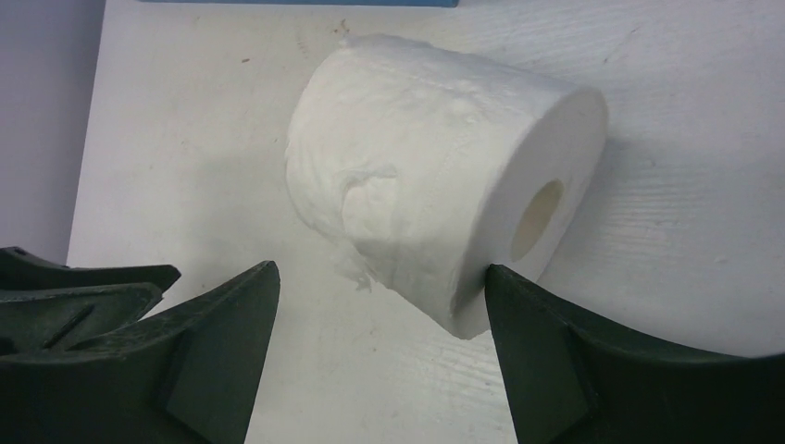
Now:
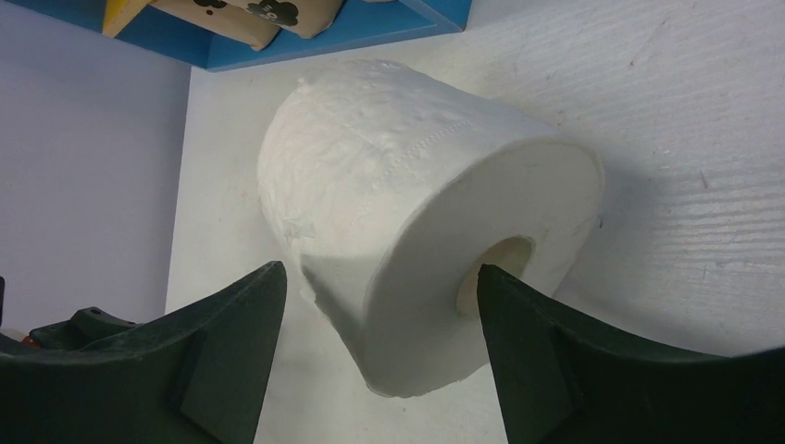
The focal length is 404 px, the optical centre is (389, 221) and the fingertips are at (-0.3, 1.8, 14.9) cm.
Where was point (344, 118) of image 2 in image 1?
[409, 72]
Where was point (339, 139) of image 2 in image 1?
[410, 87]
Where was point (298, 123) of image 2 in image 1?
[350, 78]
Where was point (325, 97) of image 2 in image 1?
[376, 57]
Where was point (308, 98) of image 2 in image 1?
[355, 58]
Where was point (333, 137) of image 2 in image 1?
[402, 87]
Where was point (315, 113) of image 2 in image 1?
[368, 69]
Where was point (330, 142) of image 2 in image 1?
[400, 91]
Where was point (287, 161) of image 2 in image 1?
[341, 112]
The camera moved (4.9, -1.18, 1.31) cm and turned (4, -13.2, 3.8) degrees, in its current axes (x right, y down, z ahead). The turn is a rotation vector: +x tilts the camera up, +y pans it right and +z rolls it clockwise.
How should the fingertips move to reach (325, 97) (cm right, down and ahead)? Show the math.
Same point in image 1: (376, 57)
Lens distortion: small
Corrected for the turn = (376, 57) rotated by (-4, 13.2, -3.8) degrees = (459, 85)
Shift in x = 459 - 325 = 134 px
Pixels from centre = 459 - 389 = 70 px
Depth = (focal length * move right - pixels from centre * move ahead) / shift = (404 * 4.9 - 70 * 1.31) / 134 = (1979.6 - 91.7) / 134 = 1887.9 / 134 = 14.1 cm
Right of the camera = (x - centre x) * depth / focal length = (325 - 389) * 14.1 / 404 = -2.2 cm
Down from the camera = (y - centre y) * depth / focal length = (97 - 221) * 14.1 / 404 = -4.3 cm
From the fingertips = (right, down, depth) - fingertips = (-2.2, -4.3, 14.1) - (-0.3, 1.8, 14.9) = (-1.9, -6.1, -0.8) cm
Between the fingers? no
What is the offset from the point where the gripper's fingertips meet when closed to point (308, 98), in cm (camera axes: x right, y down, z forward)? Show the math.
Same point in image 1: (355, 58)
Lens distortion: small
Corrected for the turn = (355, 58) rotated by (-4, 13.2, -3.8) degrees = (439, 89)
Shift in x = 439 - 308 = 131 px
Pixels from centre = 439 - 389 = 50 px
Depth = (focal length * move right - pixels from centre * move ahead) / shift = (404 * 4.9 - 50 * 1.31) / 131 = (1979.6 - 65.5) / 131 = 1914.1 / 131 = 14.6 cm
Right of the camera = (x - centre x) * depth / focal length = (308 - 389) * 14.6 / 404 = -2.9 cm
Down from the camera = (y - centre y) * depth / focal length = (98 - 221) * 14.6 / 404 = -4.4 cm
From the fingertips = (right, down, depth) - fingertips = (-2.9, -4.4, 14.6) - (-0.3, 1.8, 14.9) = (-2.6, -6.2, -0.3) cm
Between the fingers? no
